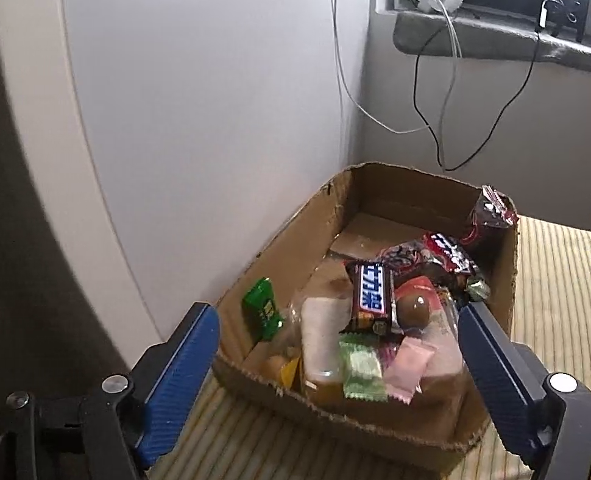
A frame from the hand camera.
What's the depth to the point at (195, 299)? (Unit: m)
About 0.311 metres.
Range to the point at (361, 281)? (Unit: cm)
About 25.5 centimetres.
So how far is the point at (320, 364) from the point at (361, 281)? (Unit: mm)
About 68 millimetres.
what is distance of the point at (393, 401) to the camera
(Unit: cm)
About 19.0 centimetres.
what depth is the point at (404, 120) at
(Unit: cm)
About 70.4 centimetres.
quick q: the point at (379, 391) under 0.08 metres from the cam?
No.
